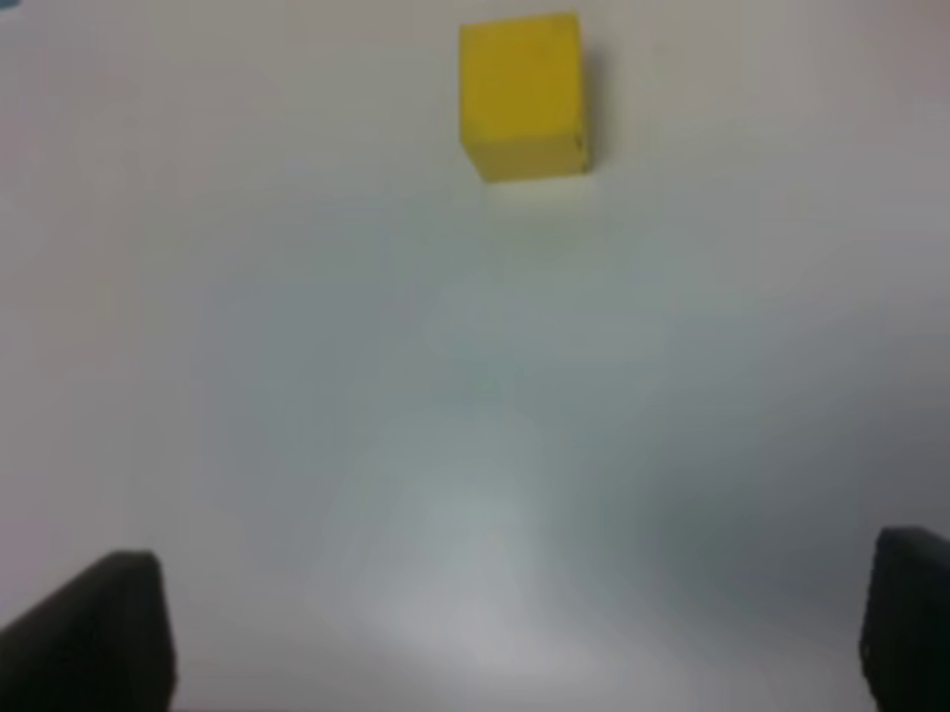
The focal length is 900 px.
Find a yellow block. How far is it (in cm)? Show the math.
Position in the image: (523, 97)
Edges: (459, 102), (584, 94)
Size in pixels = √((584 − 459)² + (102 − 94)²) = 125 px
Actual size ≈ 3.9 cm
Distance from the camera = focal length × actual size ÷ size in pixels = 900 × 3.9 ÷ 125 = 28.1 cm
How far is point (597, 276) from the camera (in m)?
0.32
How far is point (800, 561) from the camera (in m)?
0.28
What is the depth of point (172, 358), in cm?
33.6
